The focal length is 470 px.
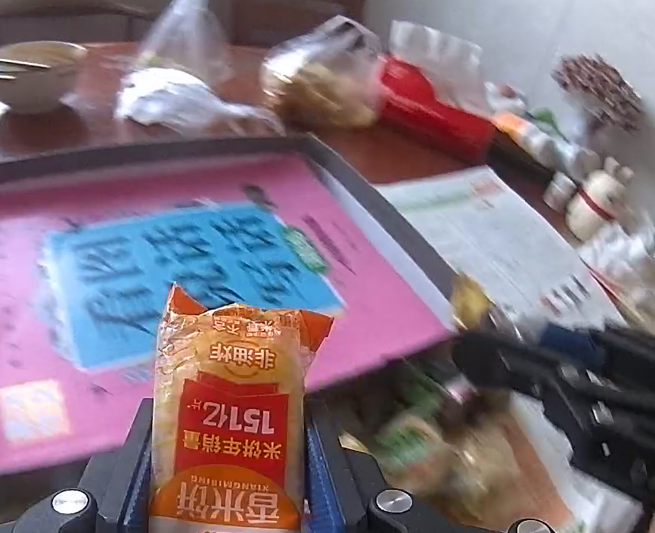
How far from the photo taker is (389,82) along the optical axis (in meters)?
0.58

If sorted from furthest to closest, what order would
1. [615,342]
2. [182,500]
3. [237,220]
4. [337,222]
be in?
1. [337,222]
2. [237,220]
3. [615,342]
4. [182,500]

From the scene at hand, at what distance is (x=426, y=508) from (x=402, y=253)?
0.28 m

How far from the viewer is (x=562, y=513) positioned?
240mm

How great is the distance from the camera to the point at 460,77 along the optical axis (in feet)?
1.89

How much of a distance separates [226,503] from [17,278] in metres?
0.22

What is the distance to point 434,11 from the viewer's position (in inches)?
42.30

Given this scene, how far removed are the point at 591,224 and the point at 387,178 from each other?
0.28m

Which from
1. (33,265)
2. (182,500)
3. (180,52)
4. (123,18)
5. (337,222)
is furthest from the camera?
(123,18)

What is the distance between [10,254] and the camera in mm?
238

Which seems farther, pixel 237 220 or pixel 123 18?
pixel 123 18

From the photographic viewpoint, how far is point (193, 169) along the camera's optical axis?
1.175 feet

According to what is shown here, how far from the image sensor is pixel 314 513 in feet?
0.29

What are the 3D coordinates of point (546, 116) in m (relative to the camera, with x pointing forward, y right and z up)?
(0.800, 0.432, 0.287)

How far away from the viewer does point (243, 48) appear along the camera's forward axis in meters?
0.72

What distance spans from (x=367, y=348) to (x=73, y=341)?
0.550ft

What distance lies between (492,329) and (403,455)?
0.08 metres

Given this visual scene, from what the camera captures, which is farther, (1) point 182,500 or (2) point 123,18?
(2) point 123,18

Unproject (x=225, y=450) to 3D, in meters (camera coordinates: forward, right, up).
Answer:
(0.092, -0.021, -0.039)

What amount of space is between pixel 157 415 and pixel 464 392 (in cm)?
18.5

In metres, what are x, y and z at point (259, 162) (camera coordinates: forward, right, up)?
(0.389, -0.056, 0.089)

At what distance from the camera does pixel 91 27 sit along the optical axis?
103.7cm

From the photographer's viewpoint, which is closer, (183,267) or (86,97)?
(183,267)
